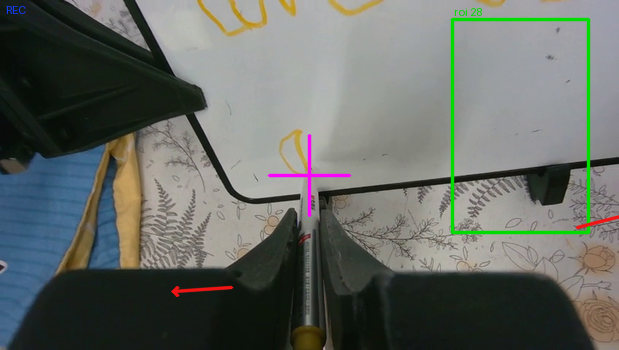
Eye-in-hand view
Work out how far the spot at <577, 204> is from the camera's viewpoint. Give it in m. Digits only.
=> 0.225
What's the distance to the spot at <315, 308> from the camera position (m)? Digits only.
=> 0.092
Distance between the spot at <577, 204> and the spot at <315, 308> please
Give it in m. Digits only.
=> 0.233
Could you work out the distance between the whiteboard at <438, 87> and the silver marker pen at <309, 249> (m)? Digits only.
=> 0.121
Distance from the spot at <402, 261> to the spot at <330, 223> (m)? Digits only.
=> 0.139
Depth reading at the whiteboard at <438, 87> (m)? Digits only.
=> 0.176
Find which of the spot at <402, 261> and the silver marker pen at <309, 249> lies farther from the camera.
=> spot at <402, 261>
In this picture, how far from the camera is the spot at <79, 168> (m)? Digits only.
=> 0.284
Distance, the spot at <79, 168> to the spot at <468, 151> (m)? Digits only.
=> 0.323
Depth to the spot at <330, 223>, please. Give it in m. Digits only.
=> 0.122
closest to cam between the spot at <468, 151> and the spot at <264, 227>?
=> spot at <468, 151>
